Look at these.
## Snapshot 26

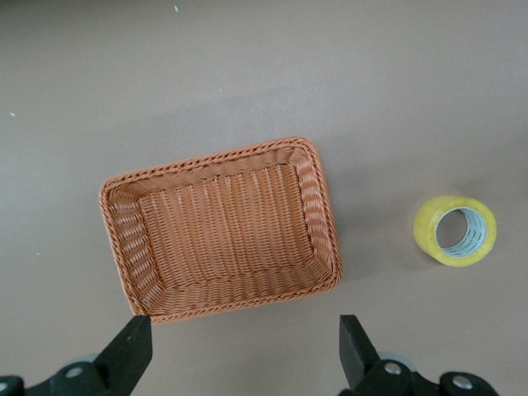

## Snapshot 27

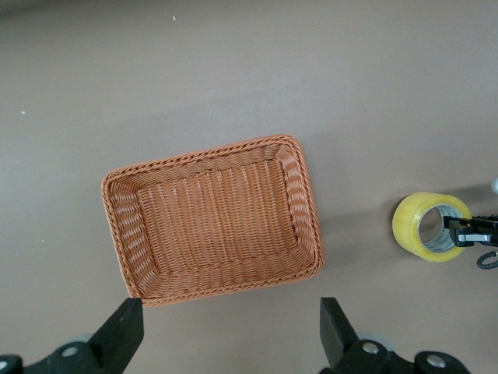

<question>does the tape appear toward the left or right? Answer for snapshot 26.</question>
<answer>right</answer>
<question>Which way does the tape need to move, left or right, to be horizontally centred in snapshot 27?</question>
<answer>left</answer>
